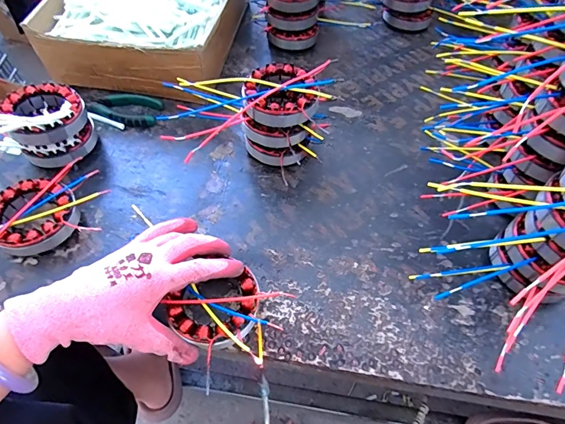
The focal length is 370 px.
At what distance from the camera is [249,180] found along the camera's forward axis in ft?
1.545

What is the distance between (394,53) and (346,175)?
0.294 metres

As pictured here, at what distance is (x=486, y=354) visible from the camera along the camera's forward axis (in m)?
0.353

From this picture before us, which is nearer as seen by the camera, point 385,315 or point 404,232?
point 385,315

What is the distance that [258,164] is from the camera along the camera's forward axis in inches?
19.10

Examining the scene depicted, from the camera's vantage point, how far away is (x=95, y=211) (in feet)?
1.421

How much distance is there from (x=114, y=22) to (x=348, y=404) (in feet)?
2.382

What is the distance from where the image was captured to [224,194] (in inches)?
17.94

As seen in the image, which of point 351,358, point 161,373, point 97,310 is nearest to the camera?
point 97,310

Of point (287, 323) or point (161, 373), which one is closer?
point (287, 323)

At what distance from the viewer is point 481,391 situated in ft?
1.104

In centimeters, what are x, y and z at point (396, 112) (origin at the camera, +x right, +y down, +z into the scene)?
(16.9, -14.8, 55.3)

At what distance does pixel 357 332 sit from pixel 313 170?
0.689 ft

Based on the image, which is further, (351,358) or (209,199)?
(209,199)

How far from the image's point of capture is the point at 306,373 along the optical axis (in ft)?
2.809

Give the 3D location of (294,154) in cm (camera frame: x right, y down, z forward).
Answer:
(1.5, -7.2, 46.5)

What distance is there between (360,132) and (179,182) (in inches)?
10.07

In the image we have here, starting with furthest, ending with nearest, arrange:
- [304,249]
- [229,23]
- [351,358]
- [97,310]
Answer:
[229,23] → [304,249] → [351,358] → [97,310]

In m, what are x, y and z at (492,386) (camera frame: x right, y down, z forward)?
(0.192, 0.159, 0.339)

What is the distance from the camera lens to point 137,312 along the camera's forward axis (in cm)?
30.4

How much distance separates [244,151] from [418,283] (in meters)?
0.269

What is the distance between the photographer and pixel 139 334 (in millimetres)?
307

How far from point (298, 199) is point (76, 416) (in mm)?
313
